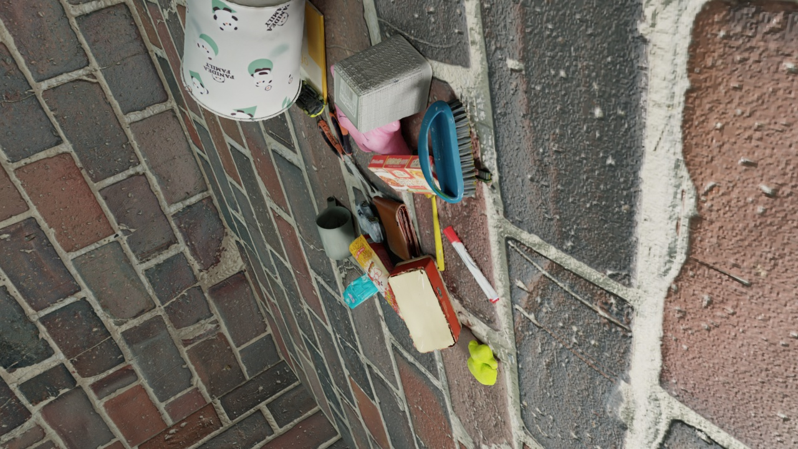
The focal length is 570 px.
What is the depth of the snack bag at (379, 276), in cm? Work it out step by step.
Edges: (350, 245), (403, 318)
Physical size across the view ≈ 19.3 cm
Apparent size = √((403 - 350)² + (318 - 245)²) = 90 px
Depth = focal length × physical size / apparent size = 570 × 19.3 / 90 = 122.2 cm
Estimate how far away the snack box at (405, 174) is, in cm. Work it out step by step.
Edges: (368, 165), (435, 193)
Physical size across the view ≈ 11.4 cm
Apparent size = √((435 - 368)² + (193 - 165)²) = 73 px
Depth = focal length × physical size / apparent size = 570 × 11.4 / 73 = 89.0 cm
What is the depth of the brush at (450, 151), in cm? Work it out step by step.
Edges: (440, 100), (453, 203)
Physical size across the view ≈ 14.3 cm
Apparent size = √((453 - 440)² + (203 - 100)²) = 104 px
Depth = focal length × physical size / apparent size = 570 × 14.3 / 104 = 78.4 cm
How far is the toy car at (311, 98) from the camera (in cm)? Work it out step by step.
Edges: (302, 80), (316, 116)
Physical size across the view ≈ 7.9 cm
Apparent size = √((316 - 302)² + (116 - 80)²) = 39 px
Depth = focal length × physical size / apparent size = 570 × 7.9 / 39 = 115.5 cm
